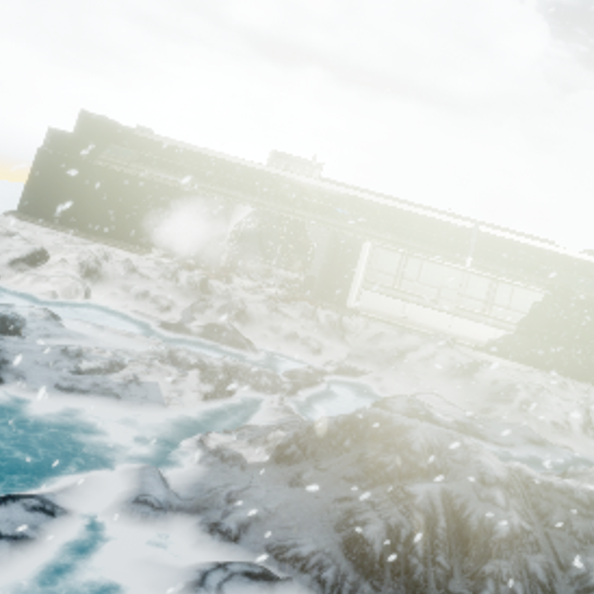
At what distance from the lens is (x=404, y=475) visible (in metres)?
11.6

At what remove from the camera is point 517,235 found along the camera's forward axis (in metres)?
29.8

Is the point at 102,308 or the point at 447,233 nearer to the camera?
the point at 102,308

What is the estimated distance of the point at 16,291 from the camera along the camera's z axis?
22047 mm

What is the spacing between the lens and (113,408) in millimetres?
14598

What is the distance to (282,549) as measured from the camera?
10343 millimetres

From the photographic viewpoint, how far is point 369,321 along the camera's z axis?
1068 inches

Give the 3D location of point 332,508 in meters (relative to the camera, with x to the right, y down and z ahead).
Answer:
(0.65, 2.99, 11.21)

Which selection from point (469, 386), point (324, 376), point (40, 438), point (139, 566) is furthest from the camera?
point (469, 386)

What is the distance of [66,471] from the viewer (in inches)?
477

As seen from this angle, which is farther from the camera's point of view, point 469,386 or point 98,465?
point 469,386

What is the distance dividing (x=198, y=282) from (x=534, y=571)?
1673cm

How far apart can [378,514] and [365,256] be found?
57.1ft

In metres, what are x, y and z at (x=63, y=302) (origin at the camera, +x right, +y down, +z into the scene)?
(-6.59, -0.09, 22.21)

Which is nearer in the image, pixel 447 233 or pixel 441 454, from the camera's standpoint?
pixel 441 454

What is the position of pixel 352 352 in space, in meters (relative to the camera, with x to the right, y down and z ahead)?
(1.99, 1.68, 23.86)

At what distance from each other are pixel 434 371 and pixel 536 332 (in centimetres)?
577

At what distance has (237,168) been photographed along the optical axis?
30801mm

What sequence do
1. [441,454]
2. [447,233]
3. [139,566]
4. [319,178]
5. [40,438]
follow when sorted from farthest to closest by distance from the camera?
1. [319,178]
2. [447,233]
3. [40,438]
4. [441,454]
5. [139,566]

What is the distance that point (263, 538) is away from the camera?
10.6 metres

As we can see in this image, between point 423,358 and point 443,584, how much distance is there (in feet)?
44.9

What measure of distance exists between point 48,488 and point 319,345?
42.0 ft

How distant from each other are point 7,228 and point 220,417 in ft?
47.3
